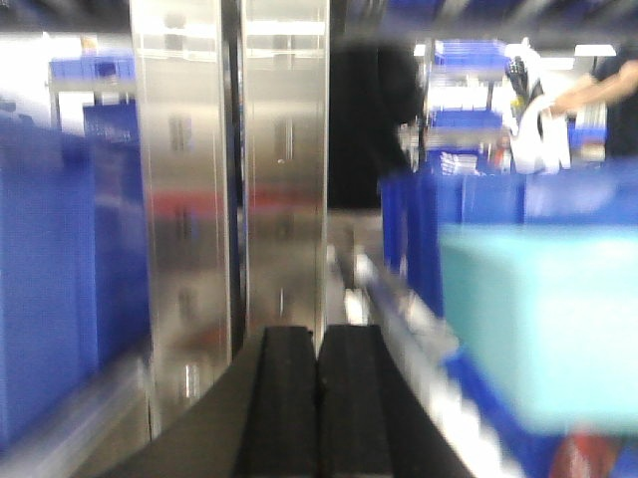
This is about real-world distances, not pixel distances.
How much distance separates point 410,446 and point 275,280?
23.0cm

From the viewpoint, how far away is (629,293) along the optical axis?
0.970ft

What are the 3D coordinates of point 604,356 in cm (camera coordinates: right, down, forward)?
(17.9, 8.4, 30.0)

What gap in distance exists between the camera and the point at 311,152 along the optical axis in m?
0.294

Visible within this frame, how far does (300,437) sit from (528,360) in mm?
269

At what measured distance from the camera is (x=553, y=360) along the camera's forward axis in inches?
11.82

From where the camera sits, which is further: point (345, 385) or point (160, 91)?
point (160, 91)

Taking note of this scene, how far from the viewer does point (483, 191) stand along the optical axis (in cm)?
49.8

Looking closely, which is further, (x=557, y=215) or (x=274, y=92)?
(x=557, y=215)

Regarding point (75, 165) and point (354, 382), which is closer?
point (354, 382)

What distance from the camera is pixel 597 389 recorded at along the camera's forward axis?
0.301 metres

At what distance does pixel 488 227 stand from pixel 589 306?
0.205m

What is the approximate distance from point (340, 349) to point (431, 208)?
42.9 cm

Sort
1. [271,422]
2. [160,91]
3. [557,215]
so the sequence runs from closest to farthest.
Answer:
[271,422]
[160,91]
[557,215]

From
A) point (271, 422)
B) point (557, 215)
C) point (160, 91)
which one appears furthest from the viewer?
point (557, 215)

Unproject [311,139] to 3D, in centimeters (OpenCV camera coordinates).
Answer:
(0.2, -4.6, 29.0)

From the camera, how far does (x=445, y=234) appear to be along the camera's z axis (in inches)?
18.80

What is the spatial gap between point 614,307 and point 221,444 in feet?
0.950

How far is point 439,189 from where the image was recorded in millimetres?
493

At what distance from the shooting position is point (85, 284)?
30.7 cm

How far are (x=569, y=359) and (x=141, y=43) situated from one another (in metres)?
0.307

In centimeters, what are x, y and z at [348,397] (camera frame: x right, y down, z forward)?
(0.7, 3.0, 8.3)

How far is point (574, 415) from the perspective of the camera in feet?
0.992
